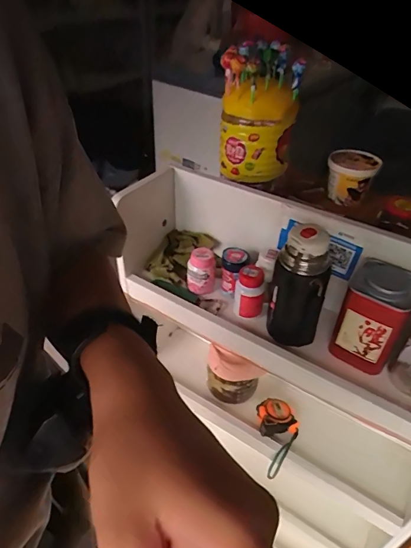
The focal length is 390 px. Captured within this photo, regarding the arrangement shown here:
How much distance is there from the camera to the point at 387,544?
67.6cm

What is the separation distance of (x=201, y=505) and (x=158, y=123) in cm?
188.4

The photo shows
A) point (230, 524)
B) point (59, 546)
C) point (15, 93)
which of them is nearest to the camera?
point (230, 524)

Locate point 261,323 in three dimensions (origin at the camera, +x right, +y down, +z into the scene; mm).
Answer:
(92, 81, 642)

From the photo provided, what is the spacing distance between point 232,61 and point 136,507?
642 mm

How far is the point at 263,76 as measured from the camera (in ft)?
2.120

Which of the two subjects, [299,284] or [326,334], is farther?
[326,334]

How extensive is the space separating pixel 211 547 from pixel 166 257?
0.596m

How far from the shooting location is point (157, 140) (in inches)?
74.56

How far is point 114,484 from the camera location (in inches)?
5.96

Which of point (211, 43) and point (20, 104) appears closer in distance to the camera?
point (20, 104)

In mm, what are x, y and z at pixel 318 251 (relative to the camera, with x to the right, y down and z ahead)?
(141, -28, 487)

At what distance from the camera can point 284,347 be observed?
0.602 metres

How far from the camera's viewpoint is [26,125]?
19.4cm

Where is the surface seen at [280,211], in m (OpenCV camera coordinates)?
(0.116, -0.097, 0.610)

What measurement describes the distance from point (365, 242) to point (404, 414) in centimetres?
23.1

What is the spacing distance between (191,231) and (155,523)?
2.009ft

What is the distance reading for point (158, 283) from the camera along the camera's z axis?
0.698 metres

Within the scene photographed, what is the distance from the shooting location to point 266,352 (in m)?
0.589

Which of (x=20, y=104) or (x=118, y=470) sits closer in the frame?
(x=118, y=470)

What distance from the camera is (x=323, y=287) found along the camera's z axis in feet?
1.670

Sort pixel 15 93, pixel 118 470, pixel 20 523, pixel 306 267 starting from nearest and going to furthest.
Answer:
pixel 118 470 → pixel 15 93 → pixel 20 523 → pixel 306 267

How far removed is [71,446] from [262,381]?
542 millimetres
